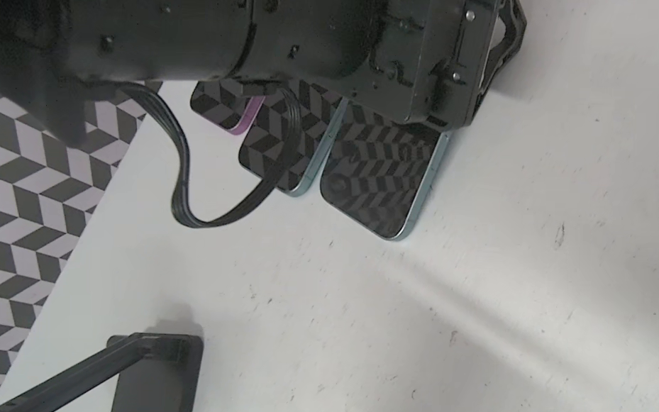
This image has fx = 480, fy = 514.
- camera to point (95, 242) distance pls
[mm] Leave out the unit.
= 432
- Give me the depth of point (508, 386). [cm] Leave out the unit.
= 19.4
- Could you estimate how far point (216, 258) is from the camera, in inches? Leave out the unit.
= 13.3
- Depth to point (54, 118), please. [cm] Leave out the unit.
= 14.2
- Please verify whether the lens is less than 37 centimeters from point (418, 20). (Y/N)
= Y
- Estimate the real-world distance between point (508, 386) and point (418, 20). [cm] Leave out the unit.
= 14.6
